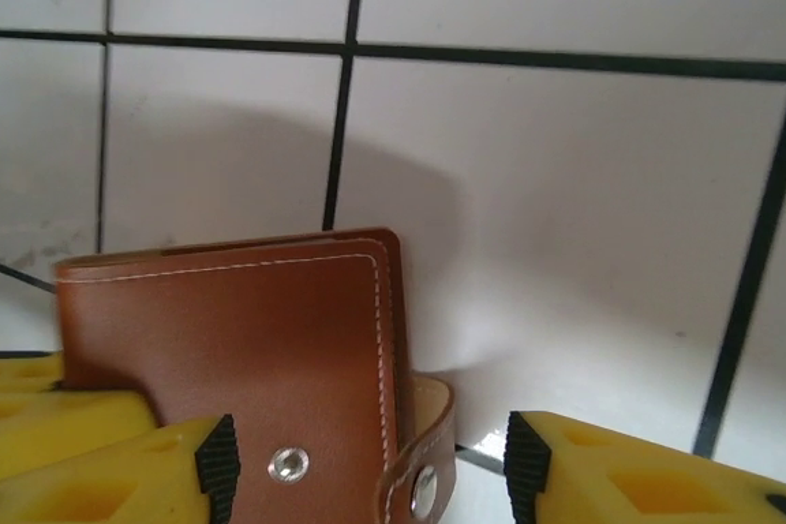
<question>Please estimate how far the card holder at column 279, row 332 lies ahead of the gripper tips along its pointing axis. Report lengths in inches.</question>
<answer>Moving straight along its axis, the tool tip reaches the level of the card holder at column 279, row 332 after 1.2 in.</answer>
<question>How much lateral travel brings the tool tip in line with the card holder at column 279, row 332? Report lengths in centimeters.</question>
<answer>Measured sideways from the fingers, the position of the card holder at column 279, row 332 is 2.0 cm to the left.</answer>
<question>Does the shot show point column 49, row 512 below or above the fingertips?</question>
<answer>In the shot, point column 49, row 512 is below the fingertips.</answer>
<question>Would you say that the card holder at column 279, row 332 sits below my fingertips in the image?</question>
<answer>No.</answer>
